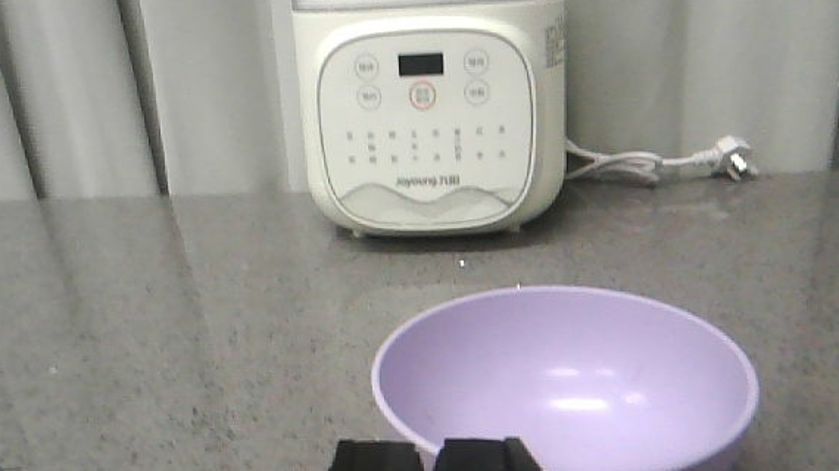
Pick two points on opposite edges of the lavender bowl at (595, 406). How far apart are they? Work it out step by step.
True size ≈ 13.2 cm
Endpoints: (399, 326), (732, 462)
Apparent size = √((732 − 399)² + (462 − 326)²) = 360 px
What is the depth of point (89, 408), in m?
0.369
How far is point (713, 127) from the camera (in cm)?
67.5
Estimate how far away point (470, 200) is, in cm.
51.3
